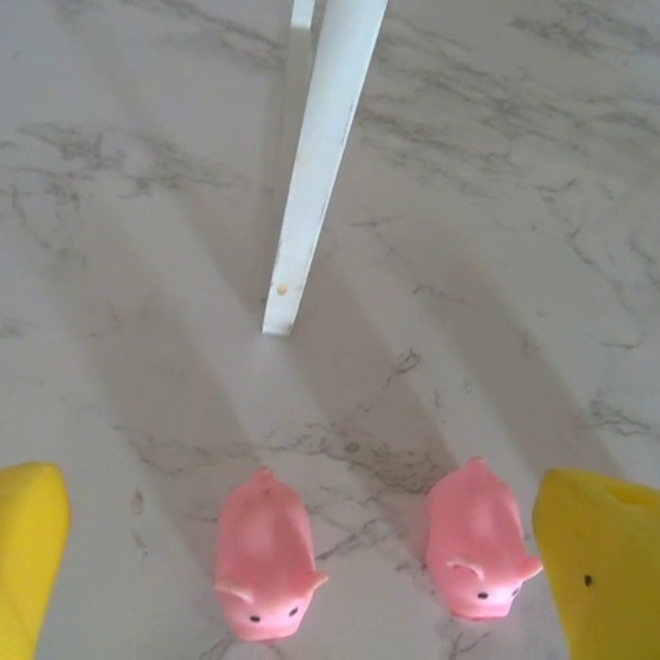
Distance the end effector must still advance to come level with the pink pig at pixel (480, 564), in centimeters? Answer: Roughly 4.0 cm.
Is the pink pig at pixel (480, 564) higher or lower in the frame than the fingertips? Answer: The pink pig at pixel (480, 564) is lower in the frame.
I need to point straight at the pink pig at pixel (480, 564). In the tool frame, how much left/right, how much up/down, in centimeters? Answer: You'd move 5.5 cm right and 7.2 cm down.
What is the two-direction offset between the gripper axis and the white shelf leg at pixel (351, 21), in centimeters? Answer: Shift 0.9 cm right and 7.3 cm up.
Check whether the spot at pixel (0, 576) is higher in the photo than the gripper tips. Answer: No.
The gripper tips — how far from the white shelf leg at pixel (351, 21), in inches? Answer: Looks like 3.6 in.
